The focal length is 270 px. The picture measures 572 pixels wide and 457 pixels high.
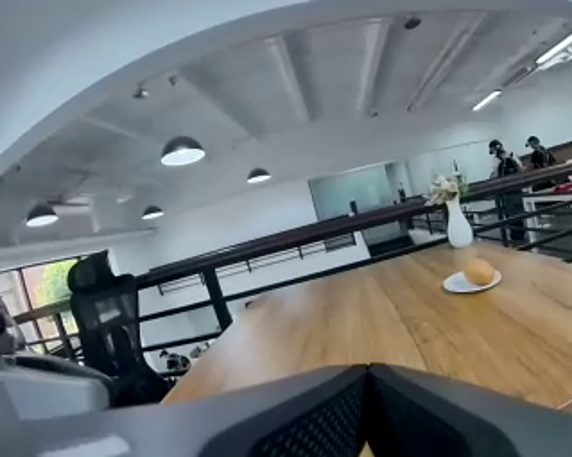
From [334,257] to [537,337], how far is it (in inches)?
234.72

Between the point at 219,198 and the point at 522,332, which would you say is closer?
the point at 522,332

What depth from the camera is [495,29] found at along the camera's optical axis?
2.88m

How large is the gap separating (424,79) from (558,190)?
4473 millimetres

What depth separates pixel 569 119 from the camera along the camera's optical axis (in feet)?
9.45

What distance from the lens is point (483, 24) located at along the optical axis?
2837 millimetres

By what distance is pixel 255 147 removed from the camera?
692.0 centimetres

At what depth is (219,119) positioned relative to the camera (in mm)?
5657

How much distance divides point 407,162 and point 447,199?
19.761 ft

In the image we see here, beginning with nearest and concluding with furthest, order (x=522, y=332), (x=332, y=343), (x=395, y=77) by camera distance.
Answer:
(x=522, y=332), (x=332, y=343), (x=395, y=77)

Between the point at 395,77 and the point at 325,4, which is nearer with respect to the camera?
the point at 325,4

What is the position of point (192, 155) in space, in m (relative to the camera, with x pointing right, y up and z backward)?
(-1.172, 0.893, -3.395)

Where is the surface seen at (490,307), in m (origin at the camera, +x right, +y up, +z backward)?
(0.416, -0.171, -0.443)

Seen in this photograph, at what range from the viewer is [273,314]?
0.92m

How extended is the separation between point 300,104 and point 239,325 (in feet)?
19.17

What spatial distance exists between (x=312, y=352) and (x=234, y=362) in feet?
0.68

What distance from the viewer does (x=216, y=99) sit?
5.04m

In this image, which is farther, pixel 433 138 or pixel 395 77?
pixel 433 138

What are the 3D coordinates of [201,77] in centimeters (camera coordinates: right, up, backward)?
(-148.7, 243.7, -428.6)

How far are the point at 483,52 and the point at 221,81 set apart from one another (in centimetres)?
478.4

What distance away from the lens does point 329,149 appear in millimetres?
6599

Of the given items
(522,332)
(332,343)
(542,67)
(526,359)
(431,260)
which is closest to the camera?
(526,359)

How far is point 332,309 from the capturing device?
30.73 inches
